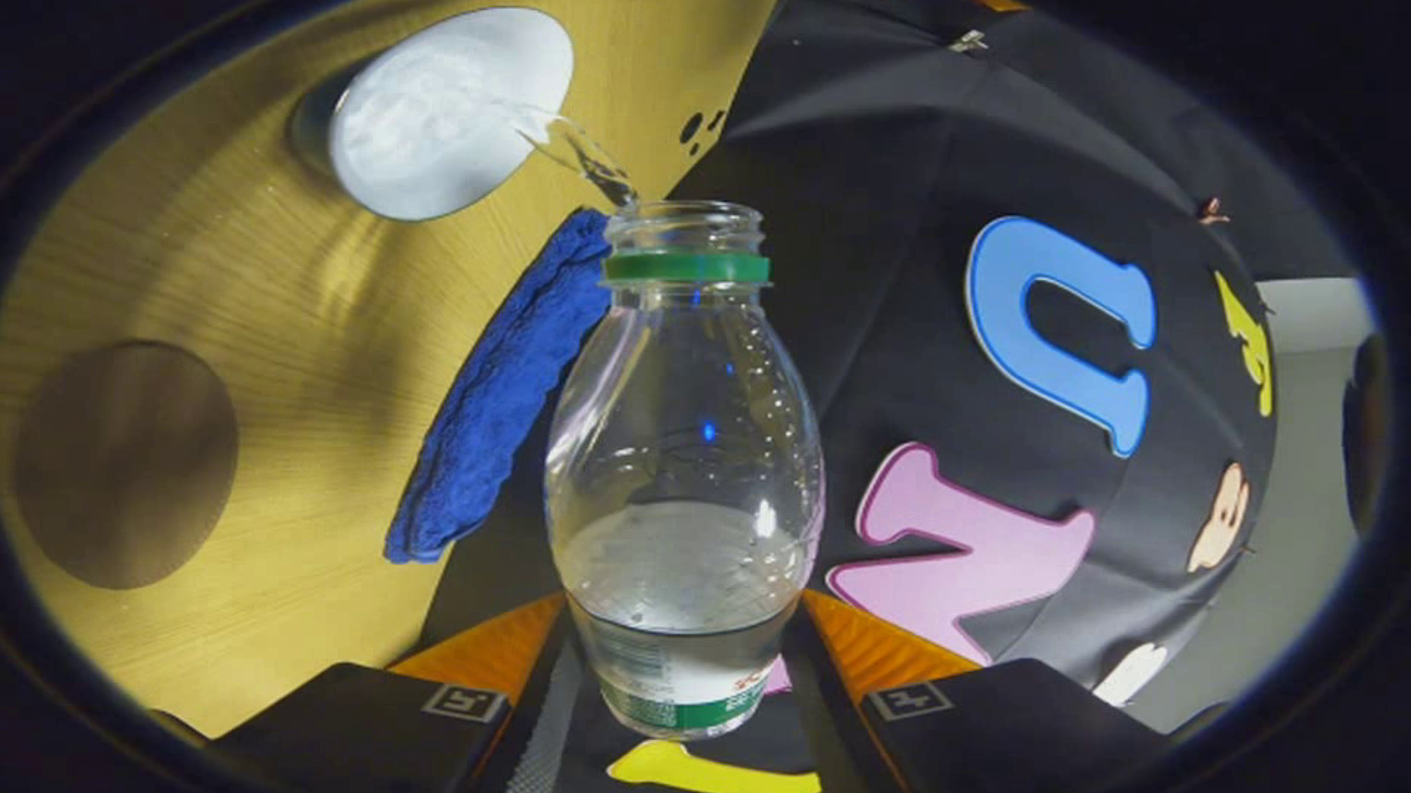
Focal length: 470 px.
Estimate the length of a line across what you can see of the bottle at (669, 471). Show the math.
Actual span: about 5.8 cm
Endpoints: (546, 471), (821, 471)
Span in pixels = 821 - 546 = 275 px
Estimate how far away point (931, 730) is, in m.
0.055
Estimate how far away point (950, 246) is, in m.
0.420
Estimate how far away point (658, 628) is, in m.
0.094
